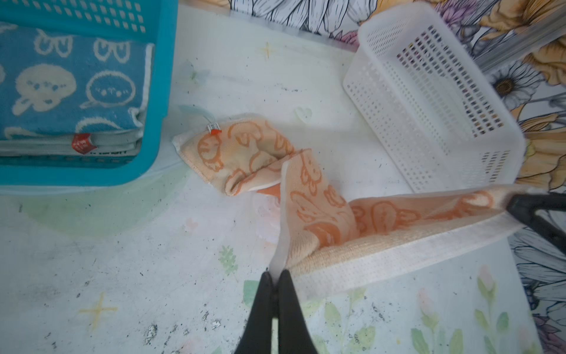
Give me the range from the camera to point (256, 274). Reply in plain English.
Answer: The camera is separated from point (256, 274) by 0.273 meters.
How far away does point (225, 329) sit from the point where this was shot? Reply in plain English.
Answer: Measured from the camera, point (225, 329) is 0.245 meters away.
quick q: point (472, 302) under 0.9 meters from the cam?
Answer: Yes
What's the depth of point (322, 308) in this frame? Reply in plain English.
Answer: The depth of point (322, 308) is 0.290 meters.
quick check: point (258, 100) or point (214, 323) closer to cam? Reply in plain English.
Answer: Measured from the camera, the closer of point (258, 100) and point (214, 323) is point (214, 323).
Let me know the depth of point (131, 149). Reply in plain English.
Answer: The range from the camera to point (131, 149) is 0.247 meters.
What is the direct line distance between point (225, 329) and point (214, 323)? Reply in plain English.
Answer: The Euclidean distance from point (225, 329) to point (214, 323) measures 0.016 meters.
